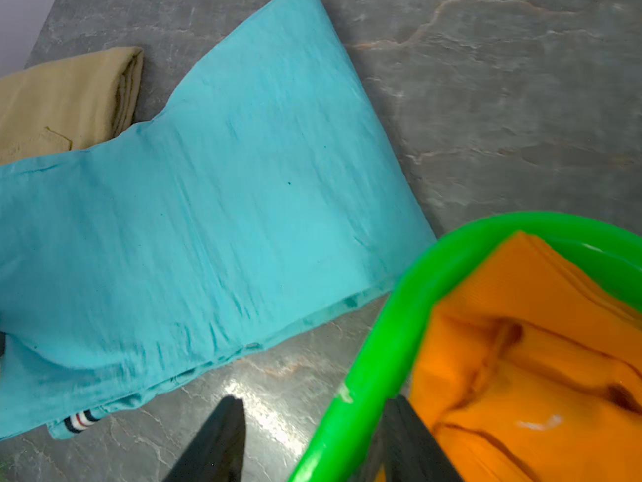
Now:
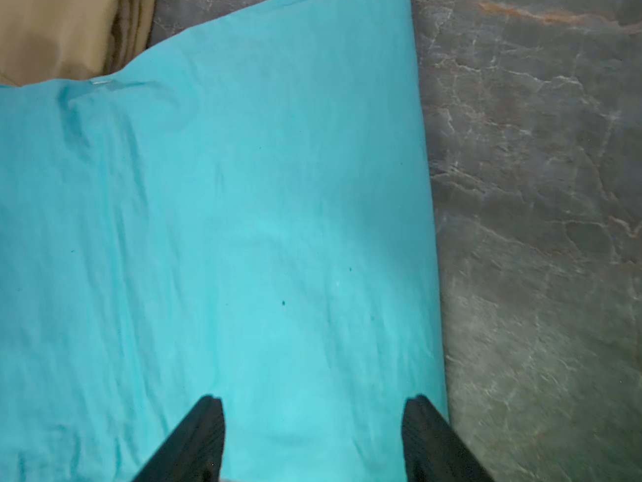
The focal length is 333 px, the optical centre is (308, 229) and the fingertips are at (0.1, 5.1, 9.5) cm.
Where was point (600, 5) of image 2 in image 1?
[386, 34]
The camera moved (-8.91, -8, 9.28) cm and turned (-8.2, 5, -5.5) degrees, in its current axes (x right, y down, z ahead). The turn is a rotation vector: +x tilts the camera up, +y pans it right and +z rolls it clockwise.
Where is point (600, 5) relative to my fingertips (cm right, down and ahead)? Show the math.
Same point in image 1: (386, 34)
Lens distortion: small
Without the rotation = (386, 34) rotated by (8.2, -5, 5.5) degrees = (384, -23)
Shift in x = 384 − 600 = -216 px
Pixels from centre = 384 − 308 = 76 px
Depth = (focal length × move right − pixels from centre × move ahead) ÷ shift = (333 × (-8.91) − 76 × 9.28) ÷ (-216) = (-2967.03 − 705.28) ÷ (-216) = -3672.31 ÷ (-216) = 17.0 cm
Right of the camera ≈ 15.0 cm
Down from the camera ≈ -10.7 cm
Offset = (right, down, depth) − fingertips = (15.0, -10.7, 17.0) − (0.1, 5.1, 9.5) = (14.9, -15.8, 7.5) cm
Between the fingers? no
